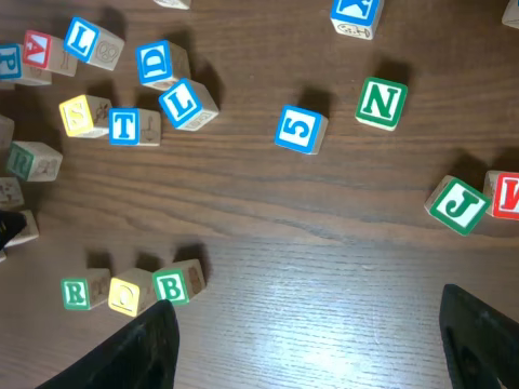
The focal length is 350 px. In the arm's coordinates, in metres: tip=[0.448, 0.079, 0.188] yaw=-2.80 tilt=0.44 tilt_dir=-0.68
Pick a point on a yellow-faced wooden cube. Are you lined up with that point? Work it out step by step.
Yellow-faced wooden cube: at (83, 111)
Spot straight below the gripper: (357, 223)
Gap right in the picture ≈ -0.233 m
Gap up in the picture ≈ 0.094 m
Picture right, in the arm's axes = (cos(yaw), sin(yaw)) = (cos(-2.80), sin(-2.80)) = (-0.942, -0.335)
Picture up, in the arm's axes = (-sin(yaw), cos(yaw)) = (0.335, -0.942)
Move = gap right × picture right + gap up × picture up = -0.233 × (-0.942, -0.335) + 0.094 × (0.335, -0.942) = (0.251, -0.010) m
Goal = tip + move = (0.448, 0.079) + (0.251, -0.010) = (0.699, 0.069) m
Distance to move = √(0.251² + (-0.010)²) = 0.251 m
Lined up (within 0.02 m)? 0.251 ≥ 0.02, so no
